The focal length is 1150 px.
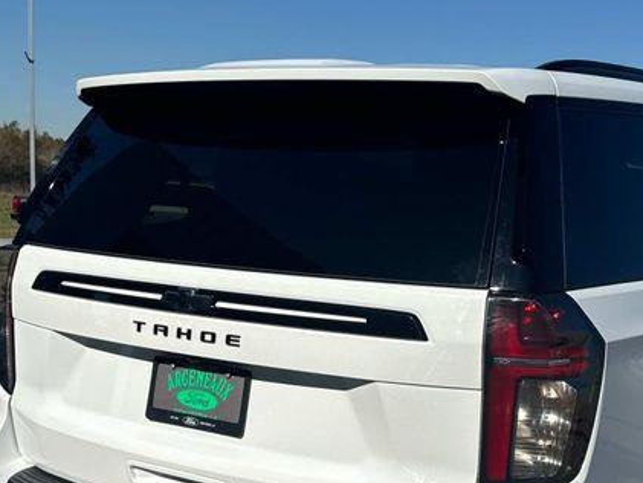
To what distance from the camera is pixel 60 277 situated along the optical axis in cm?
319

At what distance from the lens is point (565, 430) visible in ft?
8.11

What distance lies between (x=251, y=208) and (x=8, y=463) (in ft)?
3.70

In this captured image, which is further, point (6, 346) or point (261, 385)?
point (6, 346)

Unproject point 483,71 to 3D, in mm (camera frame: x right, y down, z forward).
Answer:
(371, -385, 2675)

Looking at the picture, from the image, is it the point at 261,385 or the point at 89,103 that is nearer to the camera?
the point at 261,385

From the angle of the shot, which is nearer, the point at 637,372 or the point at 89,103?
the point at 637,372

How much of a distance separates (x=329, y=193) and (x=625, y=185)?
2.59ft

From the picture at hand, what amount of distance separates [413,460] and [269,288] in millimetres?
531

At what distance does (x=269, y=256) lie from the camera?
9.13 feet

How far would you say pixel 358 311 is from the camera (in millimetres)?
2575

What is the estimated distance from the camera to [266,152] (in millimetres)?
2953

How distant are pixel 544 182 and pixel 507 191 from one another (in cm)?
10

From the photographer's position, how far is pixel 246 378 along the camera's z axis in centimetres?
276

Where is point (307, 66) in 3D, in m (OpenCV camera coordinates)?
(-0.03, -0.44, 2.99)

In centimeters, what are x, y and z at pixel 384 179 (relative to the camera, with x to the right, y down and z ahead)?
(15, -14, 276)

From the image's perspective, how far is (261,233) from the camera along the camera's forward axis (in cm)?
283

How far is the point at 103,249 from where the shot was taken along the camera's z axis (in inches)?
124

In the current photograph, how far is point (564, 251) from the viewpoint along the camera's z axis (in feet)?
8.62

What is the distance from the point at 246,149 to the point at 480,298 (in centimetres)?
81

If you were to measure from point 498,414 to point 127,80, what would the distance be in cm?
145
